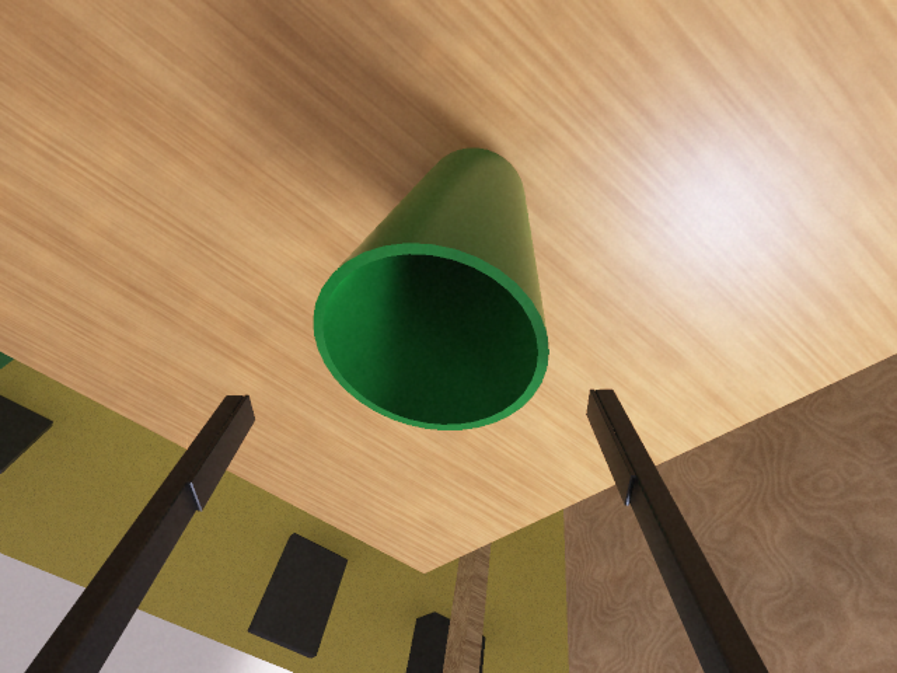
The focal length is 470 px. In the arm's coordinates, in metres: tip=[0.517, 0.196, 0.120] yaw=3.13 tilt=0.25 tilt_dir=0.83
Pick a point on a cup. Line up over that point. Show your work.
Cup: pixel (437, 309)
Spot straight below the gripper: (470, 227)
Offset right in the image ≈ -0.007 m
Offset up in the image ≈ -0.012 m
Image right, in the arm's axes = (cos(yaw), sin(yaw)) = (cos(3.13), sin(3.13)) = (-1.000, 0.012)
Image up, in the arm's axes = (-sin(yaw), cos(yaw)) = (-0.012, -1.000)
Move = offset right × image right + offset up × image up = -0.007 × (-1.000, 0.012) + (-0.012) × (-0.012, -1.000) = (0.007, 0.012) m
Goal = tip + move = (0.517, 0.196) + (0.007, 0.012) = (0.524, 0.208) m
Length of the move = √(0.007² + 0.012²) = 0.014 m
Lined up before the move (within 0.02 m)? 0.014 < 0.02, so yes
